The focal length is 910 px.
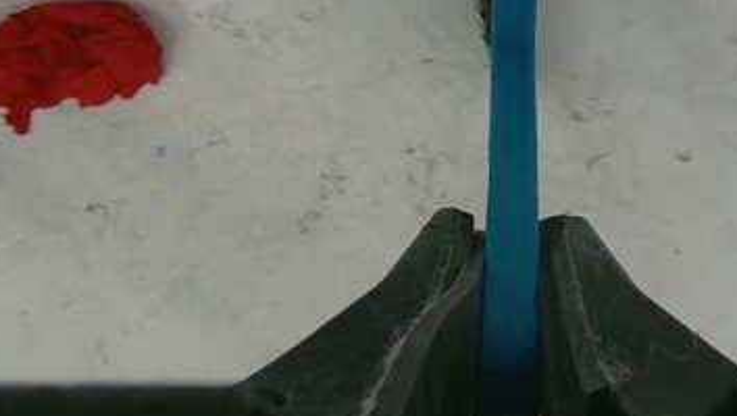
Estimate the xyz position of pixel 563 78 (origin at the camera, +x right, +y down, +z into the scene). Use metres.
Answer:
(0.058, -0.039, 0.263)

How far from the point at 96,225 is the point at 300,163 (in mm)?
69

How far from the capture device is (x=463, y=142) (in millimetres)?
280

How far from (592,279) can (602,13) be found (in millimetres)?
163

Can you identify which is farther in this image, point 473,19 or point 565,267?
point 473,19

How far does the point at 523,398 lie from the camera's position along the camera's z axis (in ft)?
0.37

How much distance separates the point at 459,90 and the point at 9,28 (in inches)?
4.75

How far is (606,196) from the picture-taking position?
0.967 ft

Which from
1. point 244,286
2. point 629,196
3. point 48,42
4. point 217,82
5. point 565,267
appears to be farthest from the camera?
point 244,286

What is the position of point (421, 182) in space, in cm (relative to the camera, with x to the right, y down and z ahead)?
(1.8, -0.8, 29.1)

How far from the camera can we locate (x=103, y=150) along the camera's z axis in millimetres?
283

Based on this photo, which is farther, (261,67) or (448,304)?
(261,67)

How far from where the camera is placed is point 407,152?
28.3 centimetres

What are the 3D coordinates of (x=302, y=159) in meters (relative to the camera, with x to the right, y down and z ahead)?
(-0.019, -0.015, 0.285)

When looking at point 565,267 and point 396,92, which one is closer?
point 565,267

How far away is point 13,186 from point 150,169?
1.62 inches

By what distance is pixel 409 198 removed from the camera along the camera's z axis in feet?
0.97

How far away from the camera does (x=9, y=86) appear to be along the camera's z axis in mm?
249

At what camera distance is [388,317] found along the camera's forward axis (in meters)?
0.10

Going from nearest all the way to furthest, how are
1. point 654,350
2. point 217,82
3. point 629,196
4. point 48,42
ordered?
point 654,350 → point 48,42 → point 217,82 → point 629,196

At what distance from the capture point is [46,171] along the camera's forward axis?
0.29 metres

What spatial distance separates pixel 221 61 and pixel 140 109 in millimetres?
30

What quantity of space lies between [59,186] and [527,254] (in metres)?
0.21
